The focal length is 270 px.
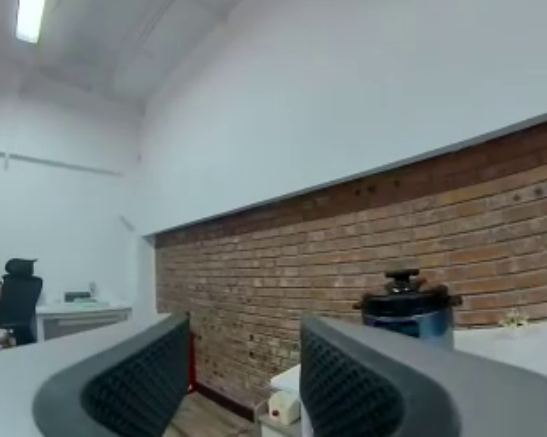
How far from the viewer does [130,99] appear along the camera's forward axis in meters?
2.977

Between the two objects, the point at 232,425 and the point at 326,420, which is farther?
the point at 232,425

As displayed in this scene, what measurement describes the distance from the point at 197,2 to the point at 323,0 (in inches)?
46.37

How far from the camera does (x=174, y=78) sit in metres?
2.523

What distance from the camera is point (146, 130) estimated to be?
9.925ft

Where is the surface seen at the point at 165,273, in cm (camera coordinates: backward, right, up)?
(-264.5, -111.1, -59.0)

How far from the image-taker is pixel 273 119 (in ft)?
4.778

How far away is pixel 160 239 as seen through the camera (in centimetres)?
280.7

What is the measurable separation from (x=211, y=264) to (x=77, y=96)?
2.657 m

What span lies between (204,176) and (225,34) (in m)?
1.212

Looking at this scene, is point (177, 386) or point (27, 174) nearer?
point (177, 386)

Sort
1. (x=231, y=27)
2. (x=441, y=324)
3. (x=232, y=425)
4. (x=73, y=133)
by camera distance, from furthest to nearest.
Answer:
(x=73, y=133) > (x=231, y=27) > (x=232, y=425) > (x=441, y=324)

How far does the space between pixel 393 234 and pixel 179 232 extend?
195.1 centimetres

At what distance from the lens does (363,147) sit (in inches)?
42.64

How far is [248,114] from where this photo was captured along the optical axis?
161.0 cm

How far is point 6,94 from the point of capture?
75.04 inches

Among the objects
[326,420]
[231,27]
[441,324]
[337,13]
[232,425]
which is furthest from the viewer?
[231,27]

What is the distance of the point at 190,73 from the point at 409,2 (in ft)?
6.621

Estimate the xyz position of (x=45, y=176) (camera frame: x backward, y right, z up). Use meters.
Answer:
(-2.224, -2.400, 0.396)

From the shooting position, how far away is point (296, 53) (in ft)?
4.421

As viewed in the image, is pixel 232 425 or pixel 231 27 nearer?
pixel 232 425

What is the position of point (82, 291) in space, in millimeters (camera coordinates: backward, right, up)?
(-2326, -1922, -792)

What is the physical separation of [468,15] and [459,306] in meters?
1.103
